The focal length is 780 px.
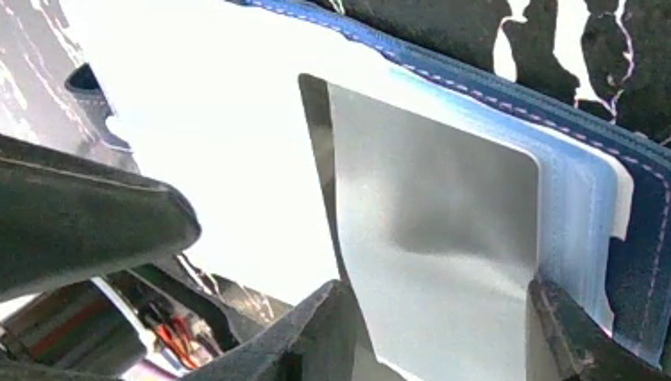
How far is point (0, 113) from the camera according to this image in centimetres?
43.3

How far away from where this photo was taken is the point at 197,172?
20.6 cm

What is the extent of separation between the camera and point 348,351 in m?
0.145

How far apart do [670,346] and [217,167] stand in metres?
0.115

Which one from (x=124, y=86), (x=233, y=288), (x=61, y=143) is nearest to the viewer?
(x=124, y=86)

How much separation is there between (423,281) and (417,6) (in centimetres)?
6.3

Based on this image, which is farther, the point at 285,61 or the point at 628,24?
the point at 285,61

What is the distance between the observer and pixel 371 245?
0.174 meters

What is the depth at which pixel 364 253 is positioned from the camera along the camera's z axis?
0.179 metres

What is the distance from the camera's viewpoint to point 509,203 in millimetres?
136

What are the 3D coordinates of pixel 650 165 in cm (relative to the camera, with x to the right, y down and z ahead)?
(4.8, -0.4, 11.1)

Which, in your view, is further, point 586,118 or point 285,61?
point 285,61

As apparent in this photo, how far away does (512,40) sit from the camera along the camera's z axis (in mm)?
122

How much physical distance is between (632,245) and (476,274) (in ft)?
0.124

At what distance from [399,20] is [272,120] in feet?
0.138

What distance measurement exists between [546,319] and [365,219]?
0.062m

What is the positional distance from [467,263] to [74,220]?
82 mm

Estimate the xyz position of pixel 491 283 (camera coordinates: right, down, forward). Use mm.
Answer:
(31, 19, 153)

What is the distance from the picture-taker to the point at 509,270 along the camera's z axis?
0.481 ft

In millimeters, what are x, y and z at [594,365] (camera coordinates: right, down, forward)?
(32, 22, 92)

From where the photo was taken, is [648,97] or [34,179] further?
[34,179]

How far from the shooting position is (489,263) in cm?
14.9

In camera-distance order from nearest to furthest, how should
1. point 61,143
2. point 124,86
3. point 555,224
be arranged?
point 555,224 < point 124,86 < point 61,143
